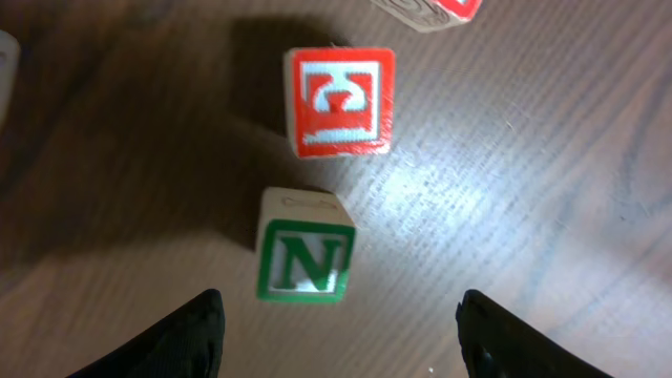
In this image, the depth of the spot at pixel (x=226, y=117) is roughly 11.9 cm.
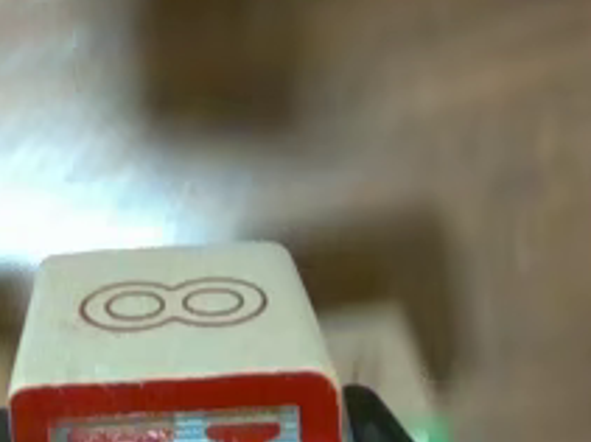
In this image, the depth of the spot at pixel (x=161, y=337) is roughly 8.7 cm.
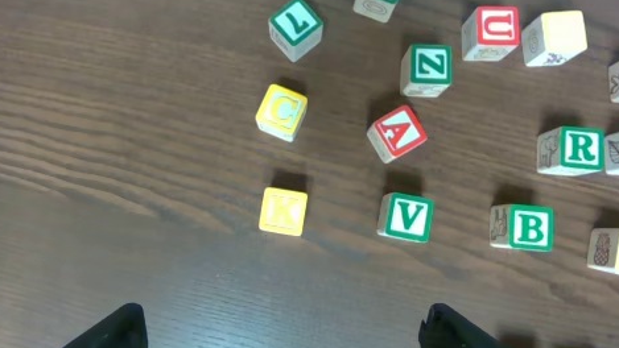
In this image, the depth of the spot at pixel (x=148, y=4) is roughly 34.6 cm.
